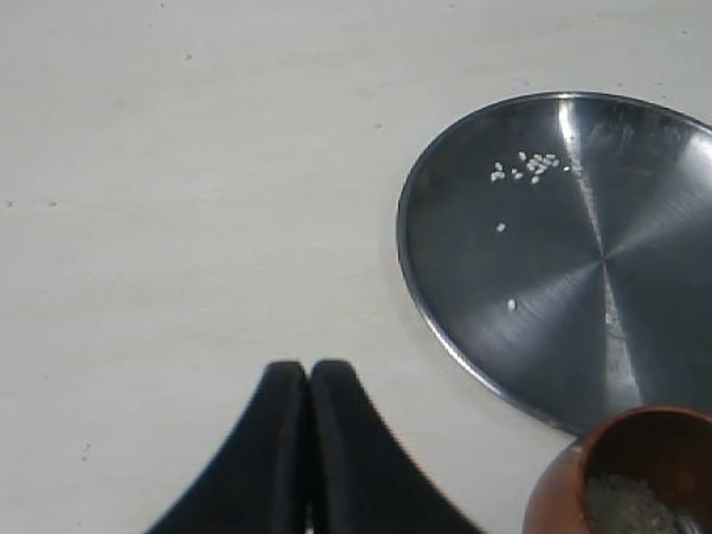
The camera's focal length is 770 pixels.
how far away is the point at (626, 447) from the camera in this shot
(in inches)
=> approximately 11.1 in
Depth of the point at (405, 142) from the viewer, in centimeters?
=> approximately 42.4 cm
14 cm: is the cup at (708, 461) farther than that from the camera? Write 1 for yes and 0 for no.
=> 1
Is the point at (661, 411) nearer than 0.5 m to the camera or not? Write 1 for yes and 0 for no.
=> 1
